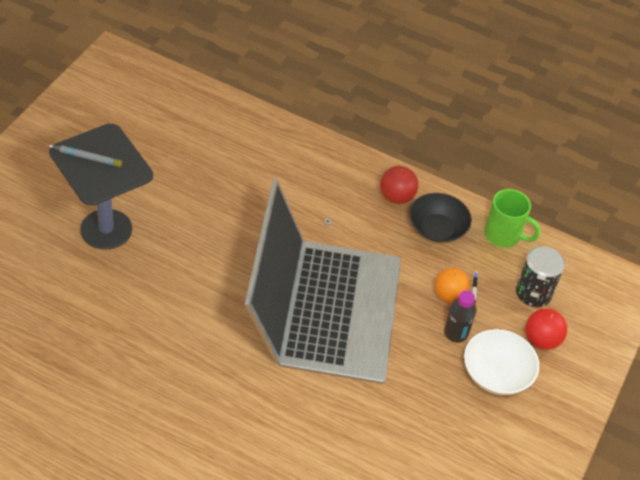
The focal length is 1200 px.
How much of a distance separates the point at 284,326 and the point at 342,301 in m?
0.14

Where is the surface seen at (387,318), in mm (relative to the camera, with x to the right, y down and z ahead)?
(130, 151, 2312)

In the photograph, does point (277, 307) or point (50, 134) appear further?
point (50, 134)

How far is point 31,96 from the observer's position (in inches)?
139.68

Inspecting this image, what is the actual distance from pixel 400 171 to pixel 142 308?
0.60 metres

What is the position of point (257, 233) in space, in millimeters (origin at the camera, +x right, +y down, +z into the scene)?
(-127, -13, 2430)

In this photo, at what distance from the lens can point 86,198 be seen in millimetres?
2186

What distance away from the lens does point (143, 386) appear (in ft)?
7.16

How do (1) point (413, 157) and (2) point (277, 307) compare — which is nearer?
(2) point (277, 307)

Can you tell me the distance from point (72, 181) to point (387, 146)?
59.06 inches

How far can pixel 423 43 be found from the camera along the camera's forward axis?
3.85 m

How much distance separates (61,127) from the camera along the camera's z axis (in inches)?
100.99

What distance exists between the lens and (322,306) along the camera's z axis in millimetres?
2315

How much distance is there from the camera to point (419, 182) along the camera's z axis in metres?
2.56

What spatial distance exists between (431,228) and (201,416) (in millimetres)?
643

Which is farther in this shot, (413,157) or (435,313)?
(413,157)

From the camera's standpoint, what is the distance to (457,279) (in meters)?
2.32
